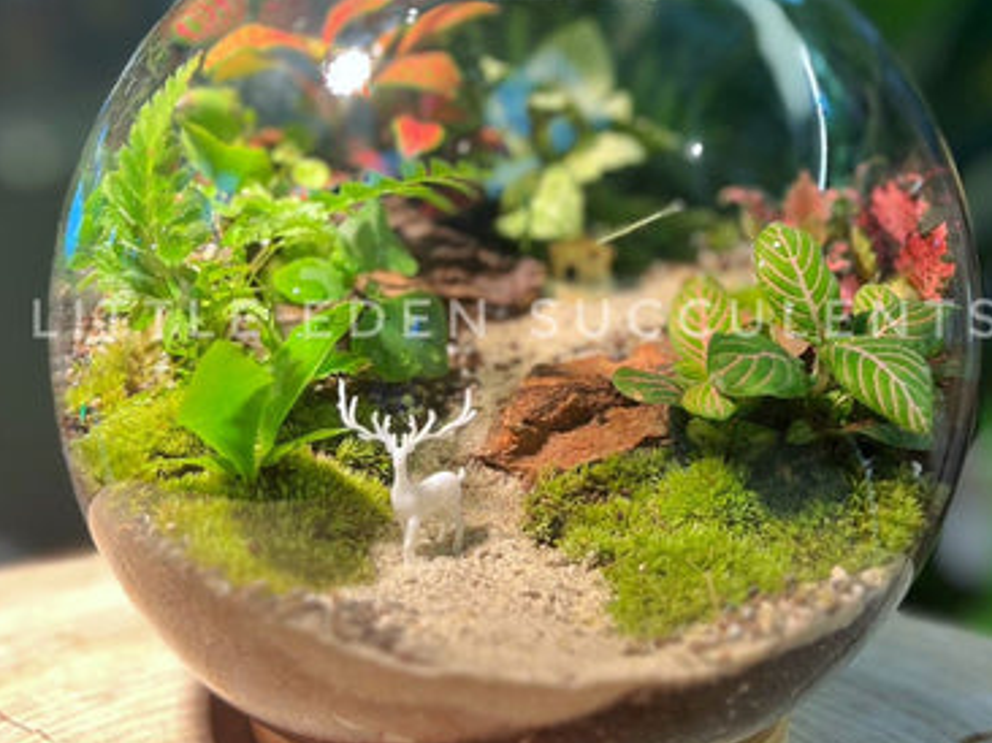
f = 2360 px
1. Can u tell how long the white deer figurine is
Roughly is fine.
4 cm
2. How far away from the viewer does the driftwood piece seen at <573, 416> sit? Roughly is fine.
52 cm
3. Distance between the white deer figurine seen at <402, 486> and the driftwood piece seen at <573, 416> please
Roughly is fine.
5 cm
